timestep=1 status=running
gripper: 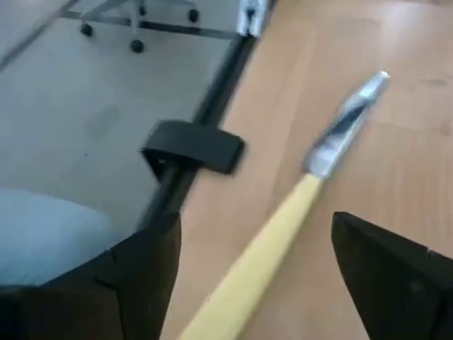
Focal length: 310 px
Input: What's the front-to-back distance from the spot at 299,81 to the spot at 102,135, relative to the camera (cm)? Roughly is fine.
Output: By about 109 centimetres.
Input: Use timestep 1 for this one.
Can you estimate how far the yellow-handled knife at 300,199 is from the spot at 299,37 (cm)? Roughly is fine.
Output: It's about 14 centimetres.
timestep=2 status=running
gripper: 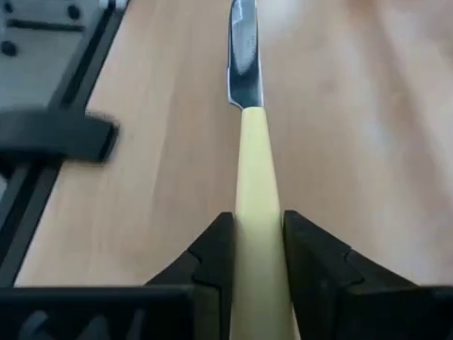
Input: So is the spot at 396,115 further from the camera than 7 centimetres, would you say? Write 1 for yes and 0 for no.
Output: 1
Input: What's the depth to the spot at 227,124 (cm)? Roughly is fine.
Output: I'd say 15 centimetres.
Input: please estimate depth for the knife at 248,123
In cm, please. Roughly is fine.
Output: The camera is 13 centimetres from the knife at 248,123.
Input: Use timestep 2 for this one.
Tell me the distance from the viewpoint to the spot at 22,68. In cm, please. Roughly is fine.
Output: Somewhere near 132 centimetres.
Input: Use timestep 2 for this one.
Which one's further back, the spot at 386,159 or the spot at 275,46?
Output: I think the spot at 275,46.
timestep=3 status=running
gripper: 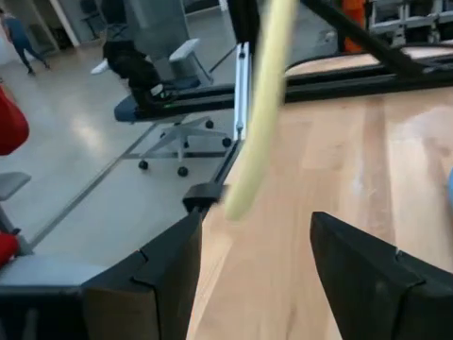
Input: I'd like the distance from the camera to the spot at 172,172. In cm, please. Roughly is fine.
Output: About 202 centimetres.
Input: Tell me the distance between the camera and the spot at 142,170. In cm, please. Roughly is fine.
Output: Its depth is about 214 centimetres.
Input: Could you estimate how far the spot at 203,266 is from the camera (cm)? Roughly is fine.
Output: 28 centimetres.
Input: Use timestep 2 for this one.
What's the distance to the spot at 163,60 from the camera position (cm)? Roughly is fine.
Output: Approximately 17 centimetres.
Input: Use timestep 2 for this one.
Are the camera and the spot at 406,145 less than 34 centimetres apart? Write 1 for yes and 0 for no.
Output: 1
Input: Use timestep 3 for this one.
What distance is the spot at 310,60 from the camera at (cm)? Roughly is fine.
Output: I'd estimate 60 centimetres.
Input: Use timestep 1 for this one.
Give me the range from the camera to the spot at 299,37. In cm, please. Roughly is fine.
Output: It's about 23 centimetres away.
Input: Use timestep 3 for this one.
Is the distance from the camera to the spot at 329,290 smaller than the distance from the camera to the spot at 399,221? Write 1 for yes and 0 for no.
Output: 1
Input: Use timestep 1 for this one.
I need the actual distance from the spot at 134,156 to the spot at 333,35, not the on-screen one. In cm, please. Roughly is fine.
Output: They're about 109 centimetres apart.
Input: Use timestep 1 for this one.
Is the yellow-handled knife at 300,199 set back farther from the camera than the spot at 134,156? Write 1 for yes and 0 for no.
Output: 0
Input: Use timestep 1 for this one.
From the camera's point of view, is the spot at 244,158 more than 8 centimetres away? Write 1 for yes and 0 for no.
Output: 1
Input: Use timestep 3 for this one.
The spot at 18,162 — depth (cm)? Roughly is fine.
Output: I'd estimate 295 centimetres.
